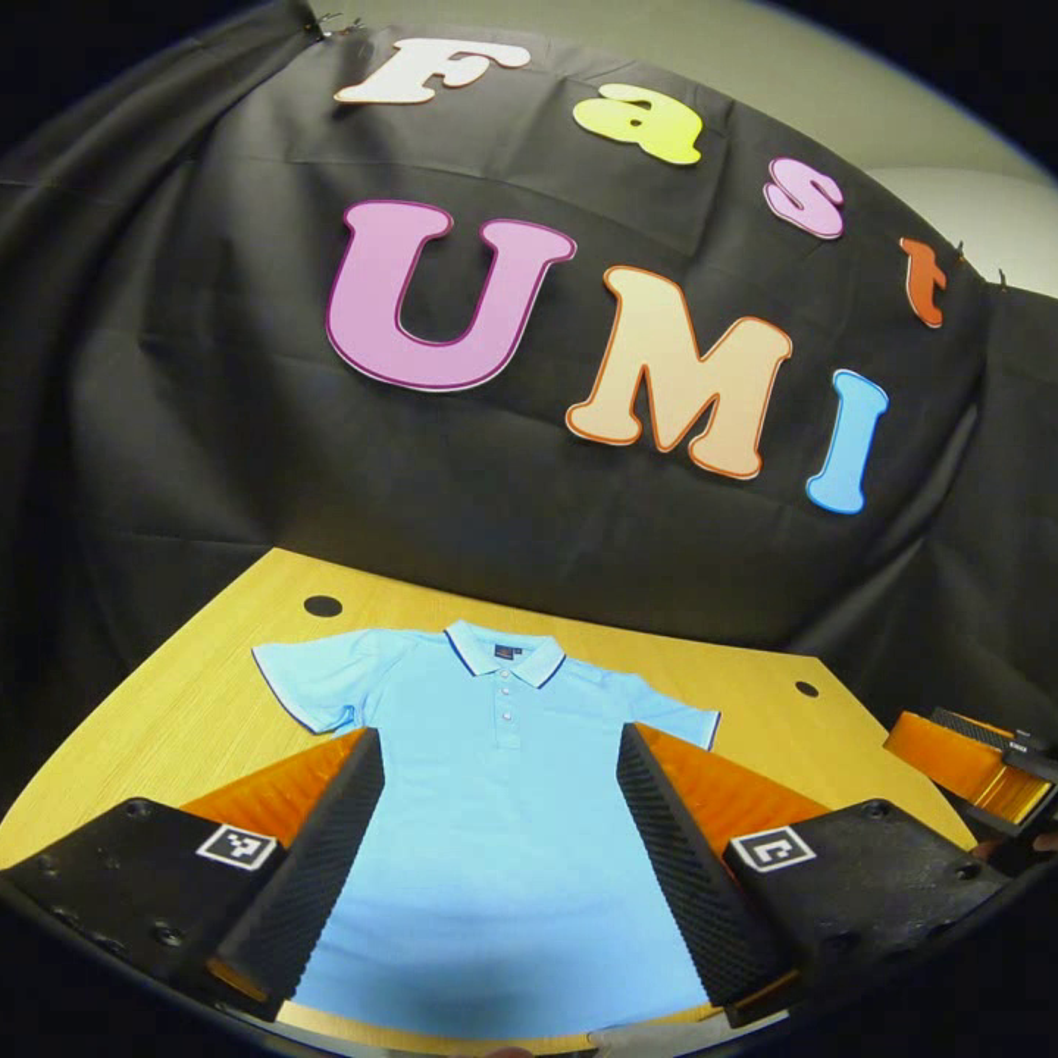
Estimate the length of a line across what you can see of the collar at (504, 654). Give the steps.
Real size ≈ 14.1 cm
Edges: (452, 645), (560, 665)
Apparent size = √((560 - 452)² + (665 - 645)²) = 110 px
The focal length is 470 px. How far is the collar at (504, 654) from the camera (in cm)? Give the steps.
Distance = focal length · real size / apparent size = 470 · 14.1 / 110 = 60.2 cm
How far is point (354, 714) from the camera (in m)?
0.42
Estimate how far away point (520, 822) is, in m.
0.34
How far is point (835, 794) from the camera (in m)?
0.40
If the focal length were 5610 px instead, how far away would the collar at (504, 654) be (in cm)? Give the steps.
Distance = focal length · real size / apparent size = 5610 · 14.1 / 110 = 719.1 cm
